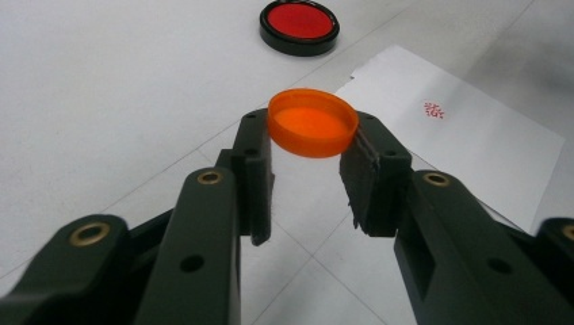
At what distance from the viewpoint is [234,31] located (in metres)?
0.249

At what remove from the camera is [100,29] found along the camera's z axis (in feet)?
0.754

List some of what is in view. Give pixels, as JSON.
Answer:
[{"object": "orange cap", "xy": [312, 123]}]

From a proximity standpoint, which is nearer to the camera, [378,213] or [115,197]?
[378,213]

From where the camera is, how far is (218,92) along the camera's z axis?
205 mm

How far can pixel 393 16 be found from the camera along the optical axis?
0.295 m

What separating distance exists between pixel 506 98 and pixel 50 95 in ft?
1.109

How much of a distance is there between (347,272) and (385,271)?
0.78 inches

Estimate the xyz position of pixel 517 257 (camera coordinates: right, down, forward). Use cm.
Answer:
(4.3, 1.8, 5.3)

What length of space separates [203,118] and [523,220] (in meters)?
0.206

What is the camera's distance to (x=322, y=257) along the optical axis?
0.481ft

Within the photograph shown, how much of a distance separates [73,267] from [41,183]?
5.29 inches

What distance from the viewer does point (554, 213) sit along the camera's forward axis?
0.179 meters

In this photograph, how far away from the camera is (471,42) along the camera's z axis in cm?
28.4

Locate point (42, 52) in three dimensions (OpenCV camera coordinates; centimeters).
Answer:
(-17.3, -7.8, 20.8)

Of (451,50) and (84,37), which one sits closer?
(84,37)

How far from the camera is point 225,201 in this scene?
6.8 cm

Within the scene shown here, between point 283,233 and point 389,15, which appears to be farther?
point 389,15
